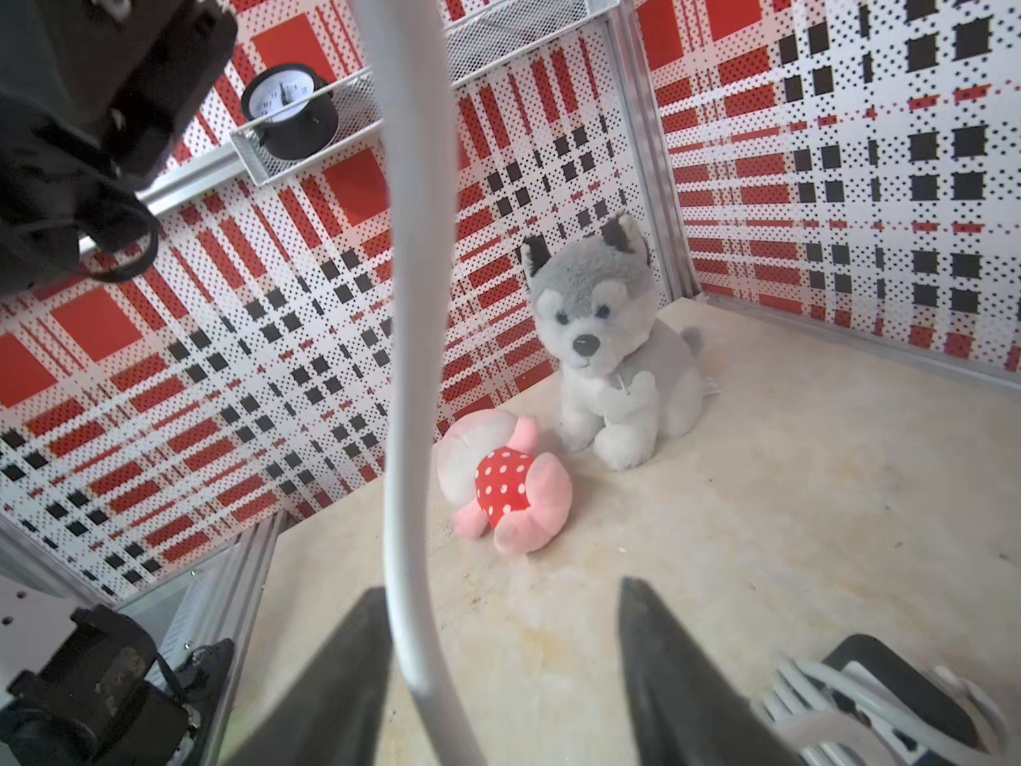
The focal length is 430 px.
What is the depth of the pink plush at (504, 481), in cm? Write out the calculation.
True size ~ 15.3 cm
Edge pixels: (484, 410), (525, 552)
Size in pixels = sqrt((525 - 484)**2 + (552 - 410)**2) = 148 px
Depth = focal length * true size / size in pixels = 430 * 15.3 / 148 = 44.5 cm
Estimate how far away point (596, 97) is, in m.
0.61
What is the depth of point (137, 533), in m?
0.63
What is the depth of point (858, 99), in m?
0.39
